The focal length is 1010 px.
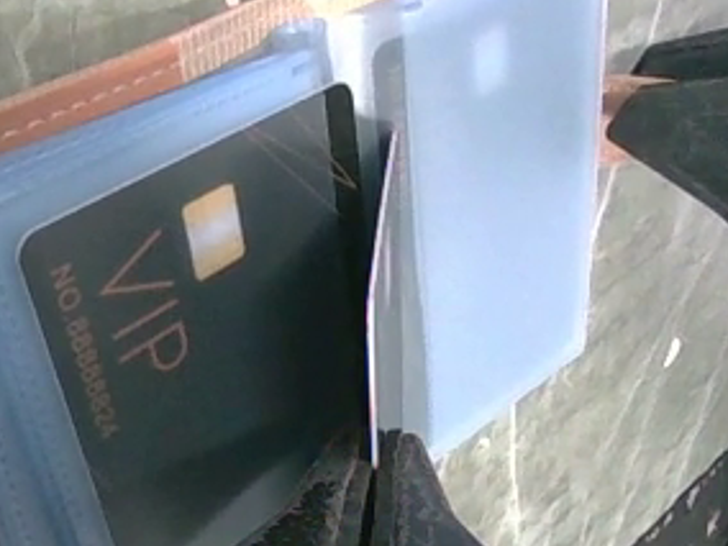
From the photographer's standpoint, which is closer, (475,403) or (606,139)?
(475,403)

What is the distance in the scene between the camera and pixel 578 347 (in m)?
0.22

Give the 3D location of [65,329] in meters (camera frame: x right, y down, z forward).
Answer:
(-0.034, 0.007, 0.117)

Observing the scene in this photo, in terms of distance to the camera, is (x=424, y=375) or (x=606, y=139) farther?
(x=606, y=139)

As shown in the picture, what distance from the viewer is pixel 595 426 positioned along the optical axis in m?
0.28

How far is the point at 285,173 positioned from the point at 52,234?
0.121ft

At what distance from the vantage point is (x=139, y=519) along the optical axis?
5.25 inches

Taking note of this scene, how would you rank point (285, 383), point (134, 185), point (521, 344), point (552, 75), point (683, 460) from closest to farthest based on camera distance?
1. point (134, 185)
2. point (285, 383)
3. point (552, 75)
4. point (521, 344)
5. point (683, 460)

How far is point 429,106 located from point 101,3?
2.27 inches

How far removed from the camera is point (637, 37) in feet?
0.76

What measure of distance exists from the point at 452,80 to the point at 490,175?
2.1 cm

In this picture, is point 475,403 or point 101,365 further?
point 475,403

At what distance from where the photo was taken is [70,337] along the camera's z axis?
0.12 m

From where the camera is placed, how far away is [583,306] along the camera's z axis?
0.22m

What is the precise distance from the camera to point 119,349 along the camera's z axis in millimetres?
124

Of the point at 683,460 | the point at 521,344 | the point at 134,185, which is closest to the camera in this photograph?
the point at 134,185

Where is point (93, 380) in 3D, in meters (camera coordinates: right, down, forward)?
(-0.032, 0.013, 0.122)

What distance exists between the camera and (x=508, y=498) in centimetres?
25.1

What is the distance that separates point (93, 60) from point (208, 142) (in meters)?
0.02

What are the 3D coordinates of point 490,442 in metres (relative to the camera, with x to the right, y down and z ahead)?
(0.030, 0.040, 0.234)

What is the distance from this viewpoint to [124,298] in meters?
0.12
